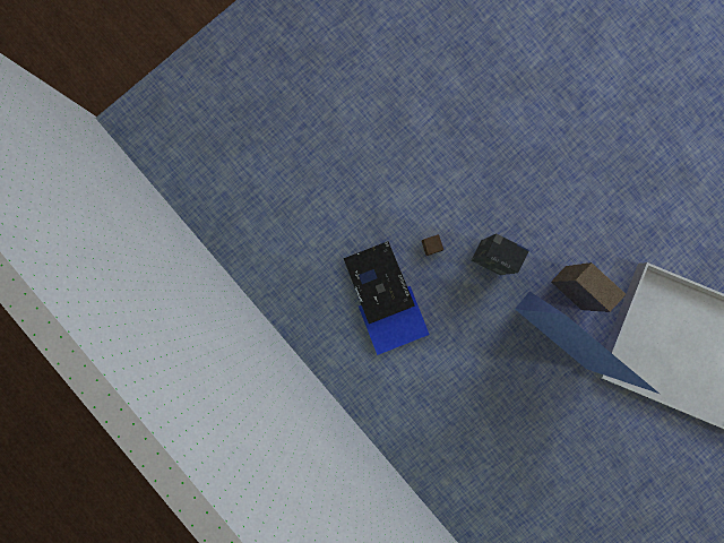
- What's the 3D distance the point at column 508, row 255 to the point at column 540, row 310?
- 4 inches
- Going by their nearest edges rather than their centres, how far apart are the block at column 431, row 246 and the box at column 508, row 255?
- 2 inches
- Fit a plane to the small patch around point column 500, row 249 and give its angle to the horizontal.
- 0°
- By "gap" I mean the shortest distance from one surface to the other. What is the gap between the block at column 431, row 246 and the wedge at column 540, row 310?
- 6 inches
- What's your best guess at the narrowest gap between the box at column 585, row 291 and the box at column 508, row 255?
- 3 inches
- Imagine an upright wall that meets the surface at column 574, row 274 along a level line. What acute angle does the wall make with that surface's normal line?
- 89°
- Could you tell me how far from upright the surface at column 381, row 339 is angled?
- 90°
